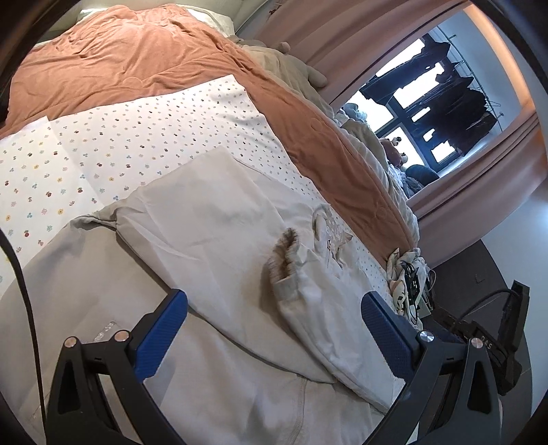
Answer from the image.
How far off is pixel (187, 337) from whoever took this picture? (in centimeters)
I'd estimate 17.7 cm.
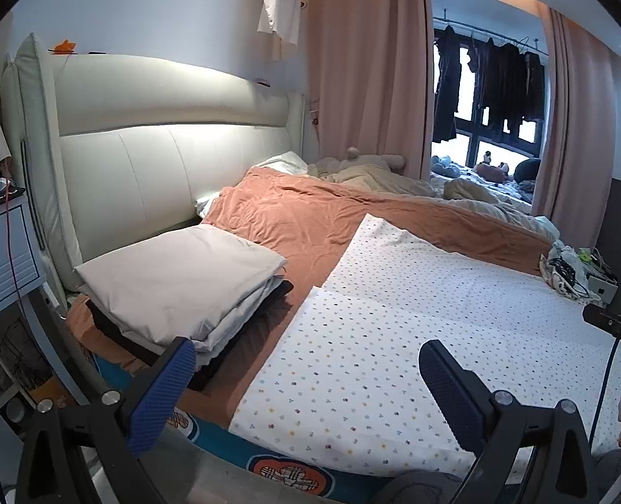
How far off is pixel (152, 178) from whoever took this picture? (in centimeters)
I'd estimate 74.9 cm.
